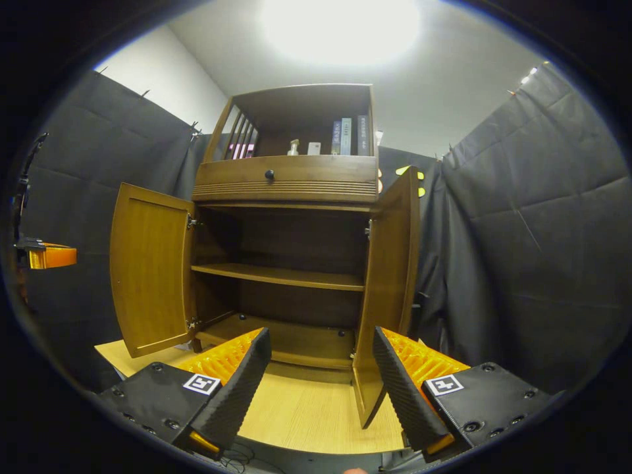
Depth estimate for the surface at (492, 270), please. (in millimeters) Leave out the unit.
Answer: 706
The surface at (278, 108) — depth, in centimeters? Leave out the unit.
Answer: 77.6
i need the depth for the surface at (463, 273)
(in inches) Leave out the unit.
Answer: 36.5
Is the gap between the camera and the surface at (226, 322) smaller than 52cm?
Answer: no
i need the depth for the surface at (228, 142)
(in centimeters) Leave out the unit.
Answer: 72.2
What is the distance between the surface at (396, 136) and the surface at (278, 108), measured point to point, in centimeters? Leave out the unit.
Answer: 110.5
